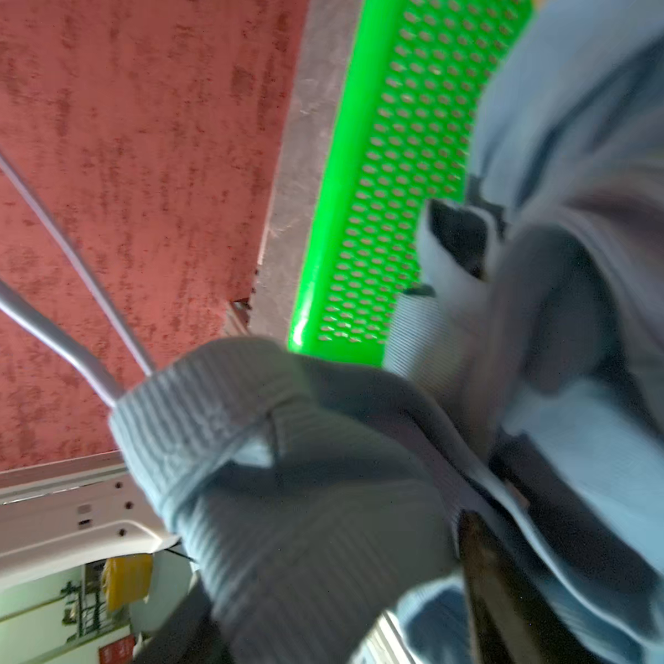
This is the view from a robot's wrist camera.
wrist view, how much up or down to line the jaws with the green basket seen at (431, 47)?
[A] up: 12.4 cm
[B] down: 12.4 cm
[A]

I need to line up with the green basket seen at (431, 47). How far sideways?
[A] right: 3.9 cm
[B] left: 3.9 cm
[A]

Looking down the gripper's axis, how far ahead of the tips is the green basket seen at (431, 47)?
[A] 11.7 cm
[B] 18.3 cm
[B]

